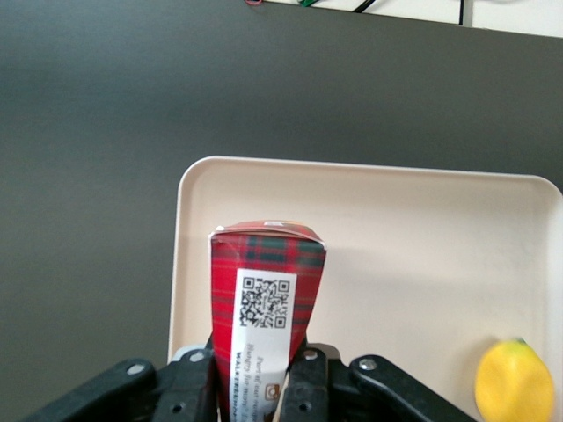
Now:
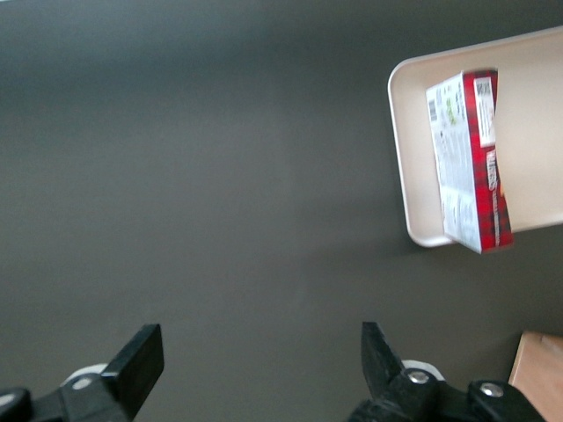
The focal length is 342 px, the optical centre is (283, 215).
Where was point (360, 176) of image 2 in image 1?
[116, 303]
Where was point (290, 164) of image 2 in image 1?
[14, 260]
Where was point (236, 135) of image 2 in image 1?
out of view
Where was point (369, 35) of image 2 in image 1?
[173, 110]
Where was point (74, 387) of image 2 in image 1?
on the gripper
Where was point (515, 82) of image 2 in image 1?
[361, 223]
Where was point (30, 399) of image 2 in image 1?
on the gripper
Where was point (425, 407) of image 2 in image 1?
on the gripper
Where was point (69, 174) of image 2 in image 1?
out of view
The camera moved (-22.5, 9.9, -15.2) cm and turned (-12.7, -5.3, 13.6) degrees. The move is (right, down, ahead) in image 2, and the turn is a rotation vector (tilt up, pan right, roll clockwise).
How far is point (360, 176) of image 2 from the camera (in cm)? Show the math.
Match in image 1: (116, 303)
Lens distortion: small
With the camera's turn undone = (116, 303) rotated by (12.7, 5.3, -13.6) degrees = (174, 254)
Disparity in x = 174 − 360 = -186 px
Pixels from centre = 174 − 283 = -109 px
Depth = (focal length × move right − pixels from centre × move ahead) / disparity = (342 × (-22.5) − (-109) × (-15.2)) / (-186) = (-7695 − 1656.8) / (-186) = -9351.8 / (-186) = 50.3 cm
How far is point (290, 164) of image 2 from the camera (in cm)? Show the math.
Match in image 1: (14, 260)
Lens distortion: small
With the camera's turn undone = (14, 260) rotated by (12.7, 5.3, -13.6) degrees = (75, 237)
Disparity in x = 75 − 290 = -215 px
Pixels from centre = 75 − 283 = -208 px
Depth = (focal length × move right − pixels from centre × move ahead) / disparity = (342 × (-22.5) − (-208) × (-15.2)) / (-215) = (-7695 − 3161.6) / (-215) = -10856.6 / (-215) = 50.5 cm
